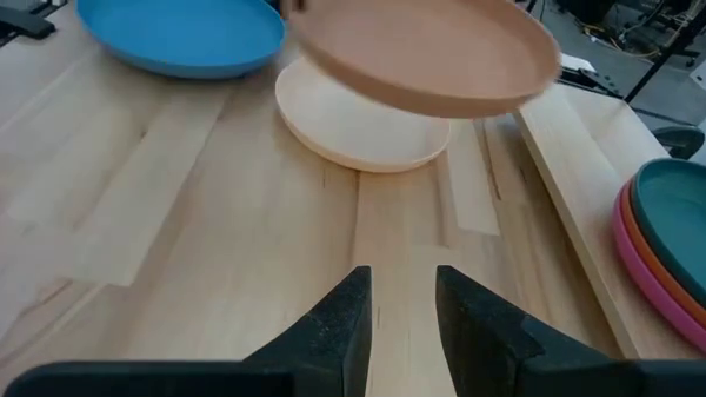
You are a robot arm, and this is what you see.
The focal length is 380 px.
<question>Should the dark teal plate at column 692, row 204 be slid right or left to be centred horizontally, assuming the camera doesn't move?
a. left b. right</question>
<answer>a</answer>
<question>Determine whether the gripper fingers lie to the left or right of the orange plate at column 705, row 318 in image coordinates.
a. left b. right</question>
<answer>a</answer>
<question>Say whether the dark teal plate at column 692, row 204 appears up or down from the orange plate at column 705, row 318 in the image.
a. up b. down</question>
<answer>a</answer>
